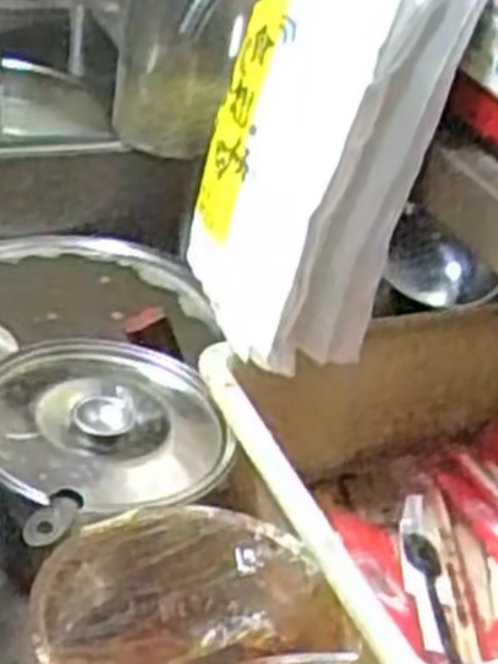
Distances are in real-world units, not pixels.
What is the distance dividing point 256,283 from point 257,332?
0.111 ft

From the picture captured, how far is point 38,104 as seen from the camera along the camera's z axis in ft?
5.736

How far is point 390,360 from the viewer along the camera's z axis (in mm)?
860

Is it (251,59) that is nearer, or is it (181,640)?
(181,640)

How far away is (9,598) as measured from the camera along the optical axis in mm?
740

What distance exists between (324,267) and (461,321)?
0.202 m

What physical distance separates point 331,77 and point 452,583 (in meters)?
0.345

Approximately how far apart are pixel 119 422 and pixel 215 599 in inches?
5.84

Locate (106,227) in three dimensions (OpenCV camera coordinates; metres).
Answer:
(-0.183, -0.133, 1.443)

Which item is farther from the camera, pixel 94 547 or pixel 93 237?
pixel 93 237

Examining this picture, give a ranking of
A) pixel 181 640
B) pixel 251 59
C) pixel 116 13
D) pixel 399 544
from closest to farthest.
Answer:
pixel 181 640, pixel 251 59, pixel 399 544, pixel 116 13

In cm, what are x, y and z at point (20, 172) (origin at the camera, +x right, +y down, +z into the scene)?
(-27.7, -19.3, 136.9)

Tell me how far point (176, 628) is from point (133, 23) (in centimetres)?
105.3

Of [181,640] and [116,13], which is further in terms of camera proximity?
[116,13]

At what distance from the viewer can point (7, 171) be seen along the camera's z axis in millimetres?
1365

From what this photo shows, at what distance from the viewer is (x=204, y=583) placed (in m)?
0.648

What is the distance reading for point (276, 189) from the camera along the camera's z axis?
73.8cm

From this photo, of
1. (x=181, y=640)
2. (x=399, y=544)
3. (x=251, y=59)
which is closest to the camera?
(x=181, y=640)

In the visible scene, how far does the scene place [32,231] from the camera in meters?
1.419

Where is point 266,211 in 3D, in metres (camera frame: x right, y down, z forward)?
(0.011, -0.078, 0.748)

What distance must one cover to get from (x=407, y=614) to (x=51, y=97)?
121.7 centimetres

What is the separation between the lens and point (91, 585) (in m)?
0.627

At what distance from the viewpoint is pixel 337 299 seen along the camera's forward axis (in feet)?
2.366
